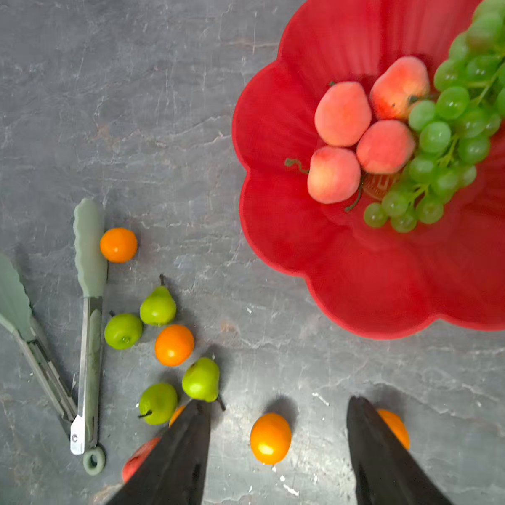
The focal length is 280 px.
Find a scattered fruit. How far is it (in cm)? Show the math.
Position in the image: (269, 437)
Edge pixels: (250, 432), (290, 445)
Size in pixels = √((290 − 250)² + (445 − 432)²) = 42 px
Real size ≈ 3.2 cm
Depth = focal length × real size ÷ size in pixels = 280 × 3.2 ÷ 42 = 21.3 cm
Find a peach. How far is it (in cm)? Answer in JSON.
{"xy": [342, 118], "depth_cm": 20.6}
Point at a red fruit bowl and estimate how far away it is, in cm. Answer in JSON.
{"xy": [480, 270], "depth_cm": 19.5}
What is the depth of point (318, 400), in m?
0.24
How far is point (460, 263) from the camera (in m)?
0.21
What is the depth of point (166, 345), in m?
0.24
